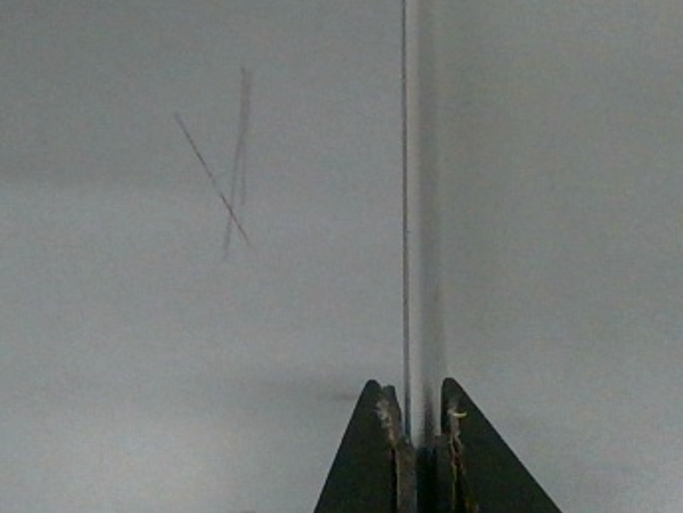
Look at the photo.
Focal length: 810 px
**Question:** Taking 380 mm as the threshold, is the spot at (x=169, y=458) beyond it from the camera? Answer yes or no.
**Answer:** yes

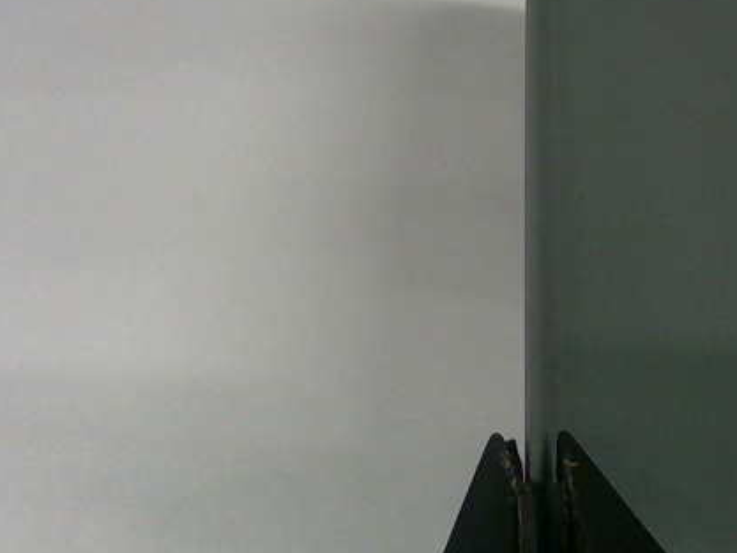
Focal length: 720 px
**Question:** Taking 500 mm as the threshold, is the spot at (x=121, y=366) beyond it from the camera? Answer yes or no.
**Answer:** no

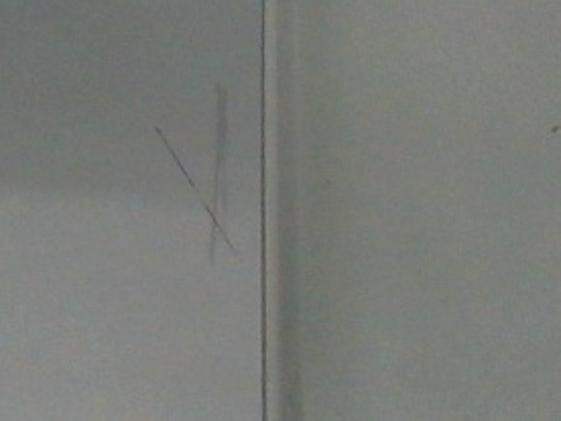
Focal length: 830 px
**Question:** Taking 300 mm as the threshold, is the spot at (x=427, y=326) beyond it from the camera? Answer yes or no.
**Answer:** no

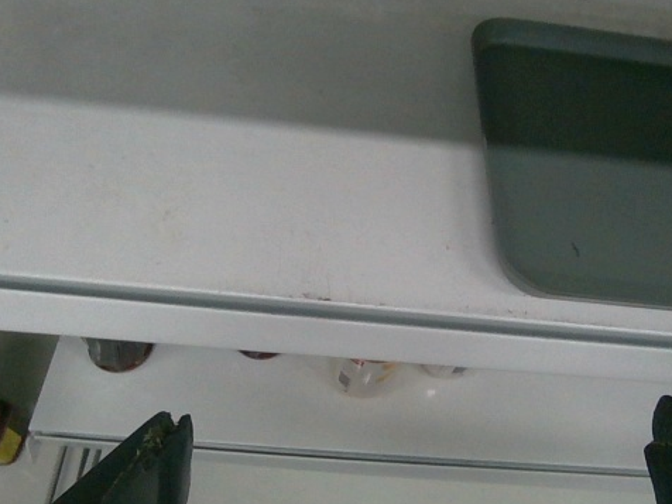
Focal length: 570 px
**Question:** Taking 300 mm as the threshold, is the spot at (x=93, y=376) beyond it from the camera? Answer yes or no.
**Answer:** yes

